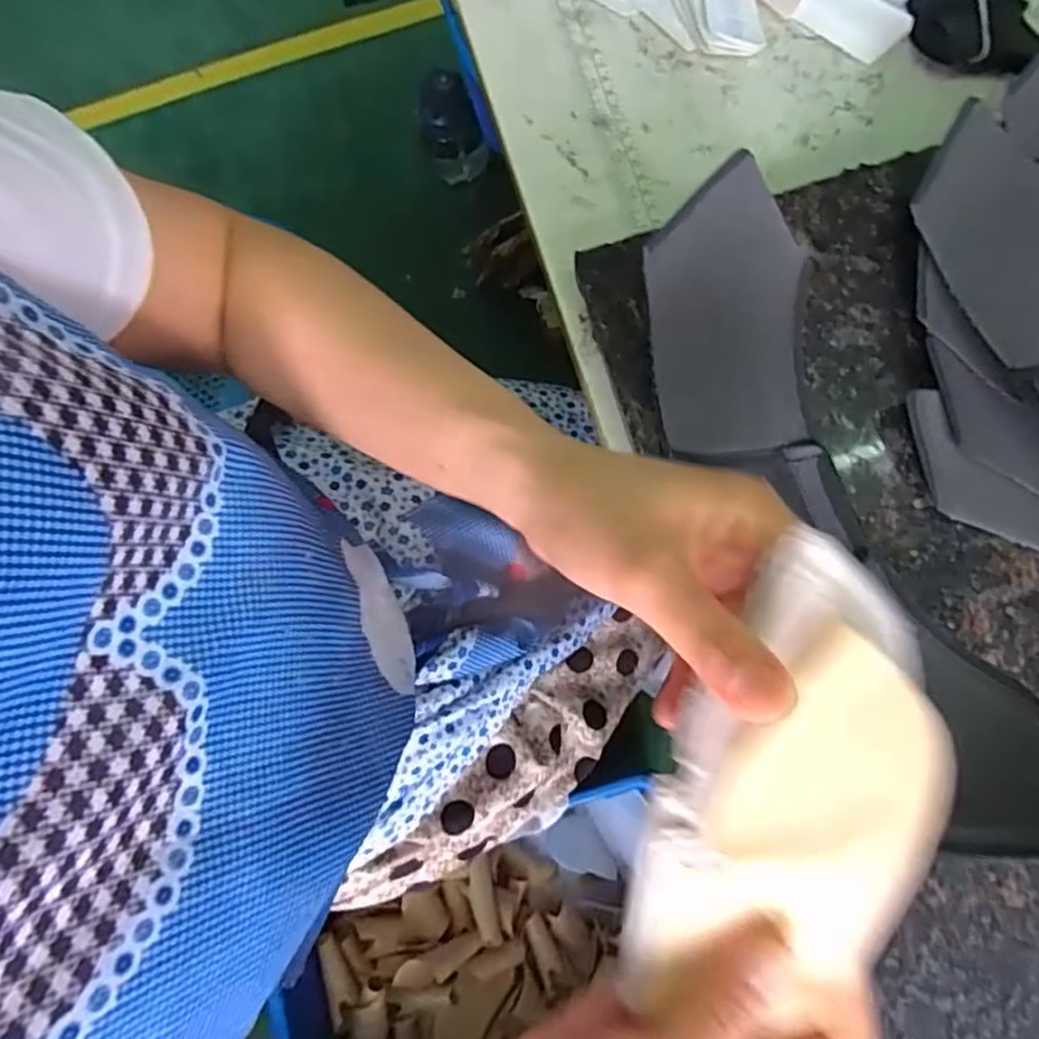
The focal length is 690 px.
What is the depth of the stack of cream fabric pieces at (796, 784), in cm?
22.1
